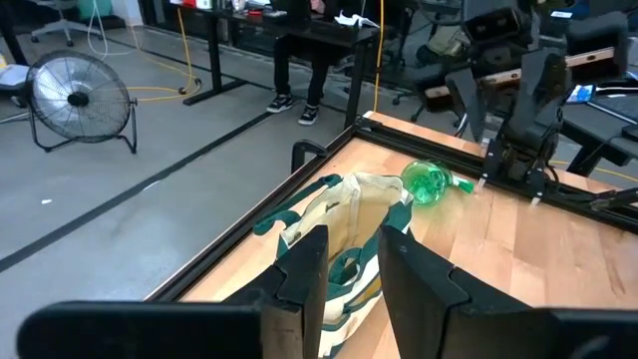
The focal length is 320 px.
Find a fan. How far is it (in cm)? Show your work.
Pixel: (81, 103)
Edges: (80, 141), (82, 54)
Apparent size = √((82 - 80)² + (141 - 54)²) = 87 px
Real size ≈ 54.0 cm
Distance from the camera = focal length · real size / apparent size = 320 · 54.0 / 87 = 198.6 cm
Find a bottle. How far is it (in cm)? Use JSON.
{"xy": [429, 178], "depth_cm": 58.2}
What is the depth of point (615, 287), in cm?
50.5
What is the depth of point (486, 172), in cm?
70.4
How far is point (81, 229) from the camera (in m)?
1.59
